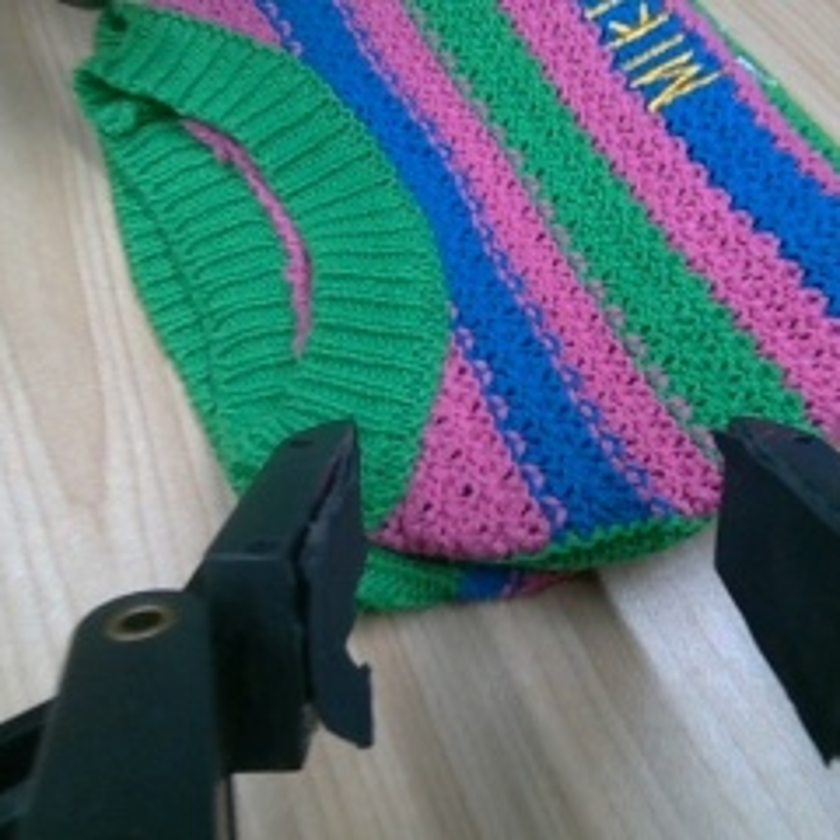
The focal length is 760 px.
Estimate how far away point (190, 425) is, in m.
0.132
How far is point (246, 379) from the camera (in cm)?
12.0
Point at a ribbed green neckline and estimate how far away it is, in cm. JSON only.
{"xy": [267, 264], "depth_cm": 13.5}
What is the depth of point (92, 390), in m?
0.139
